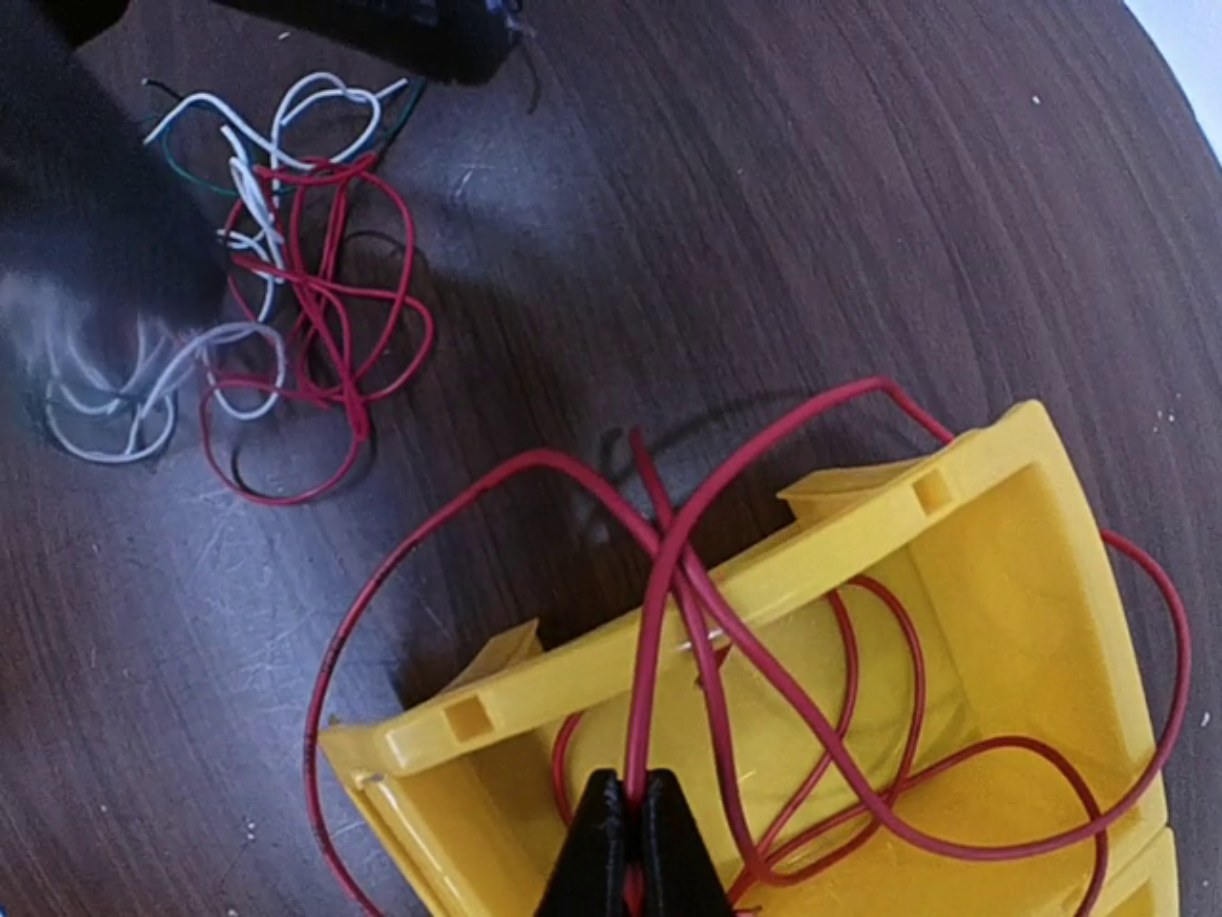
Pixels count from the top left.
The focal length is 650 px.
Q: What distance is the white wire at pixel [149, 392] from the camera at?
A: About 174 millimeters.
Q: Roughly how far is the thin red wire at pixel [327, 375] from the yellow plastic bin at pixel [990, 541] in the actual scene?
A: About 187 millimeters.
